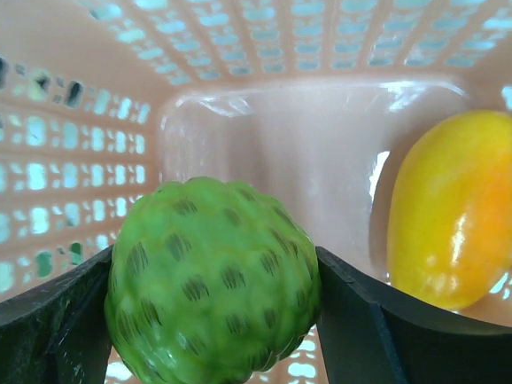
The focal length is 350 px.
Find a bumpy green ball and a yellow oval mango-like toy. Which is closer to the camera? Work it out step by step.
Bumpy green ball: pixel (212, 301), depth ~ 9.3 cm
Yellow oval mango-like toy: pixel (450, 225), depth ~ 18.1 cm
Depths: 9.3 < 18.1
Answer: bumpy green ball
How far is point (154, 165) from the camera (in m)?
0.268
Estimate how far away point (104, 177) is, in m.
0.216
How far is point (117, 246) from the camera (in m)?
0.111
